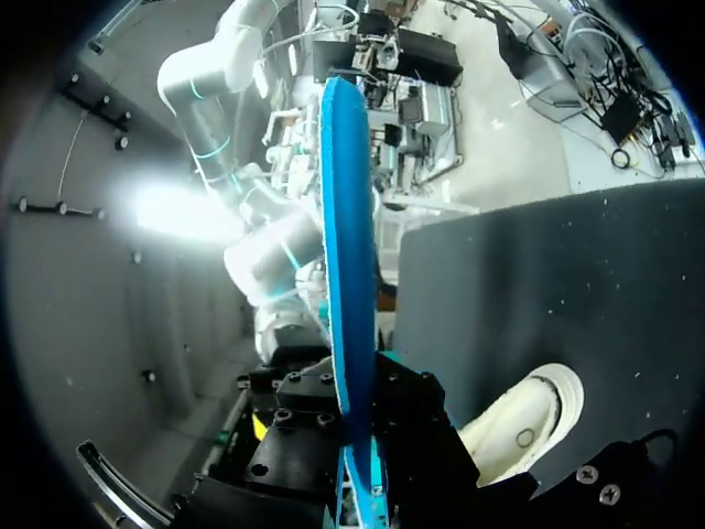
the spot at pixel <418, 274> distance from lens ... 55.1 cm
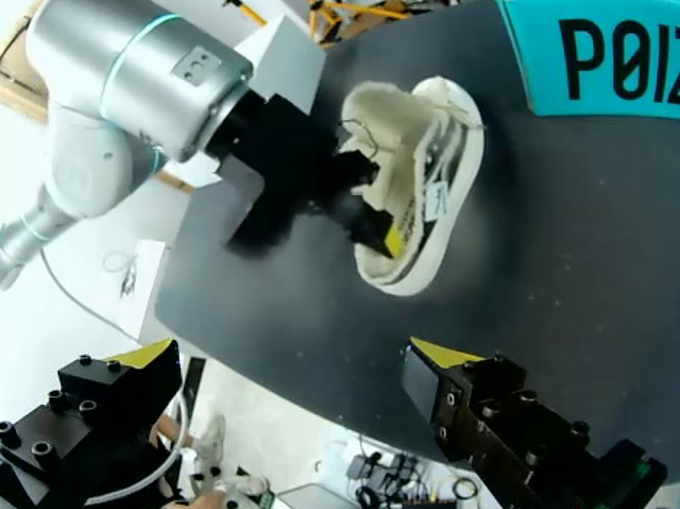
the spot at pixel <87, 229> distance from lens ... 107.7 cm
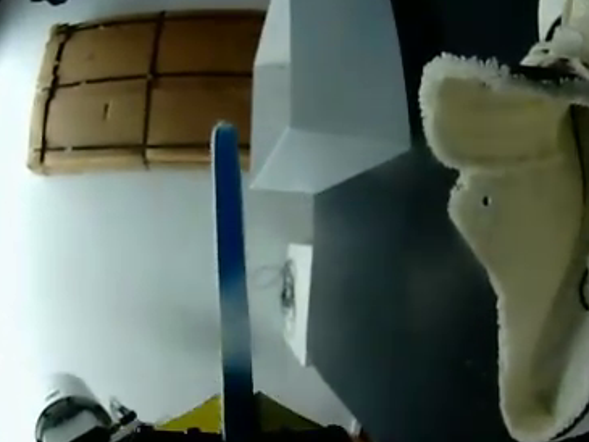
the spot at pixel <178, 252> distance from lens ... 144.3 cm
